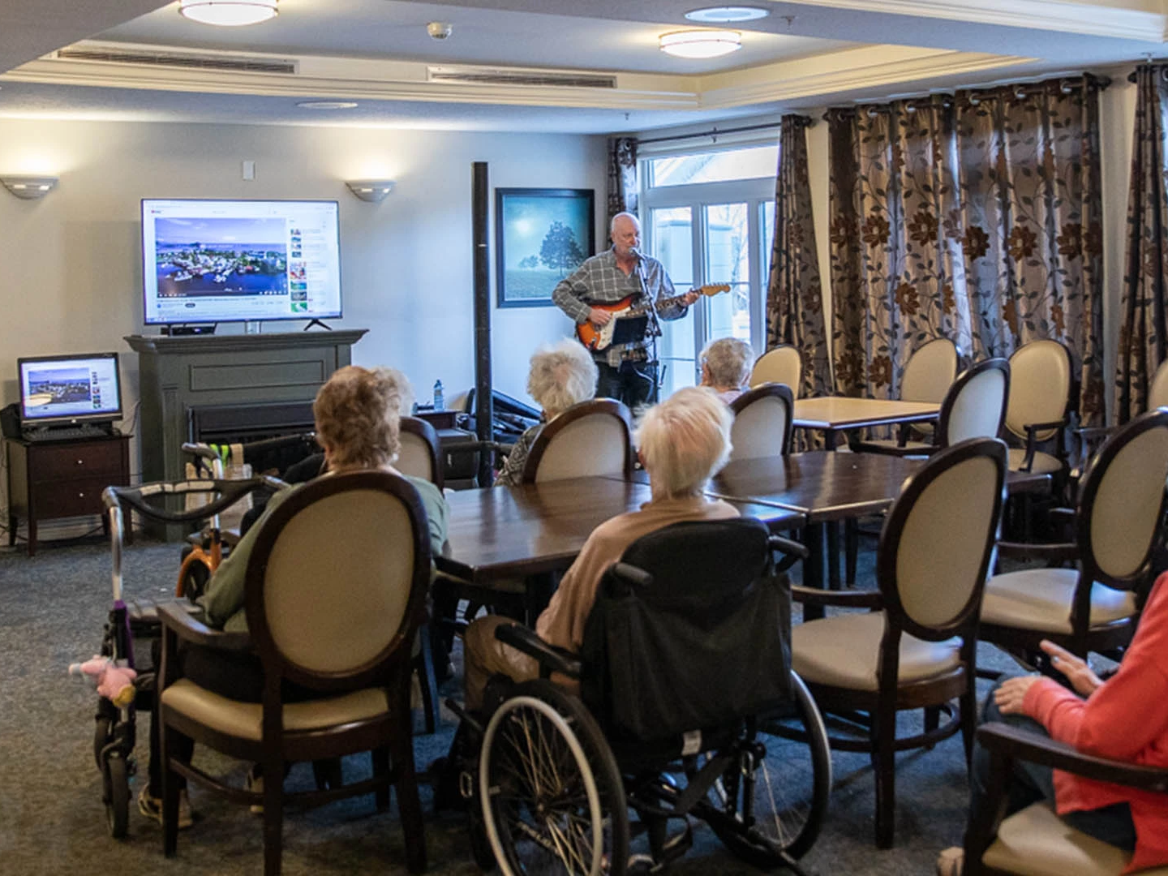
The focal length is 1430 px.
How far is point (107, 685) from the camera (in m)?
3.318
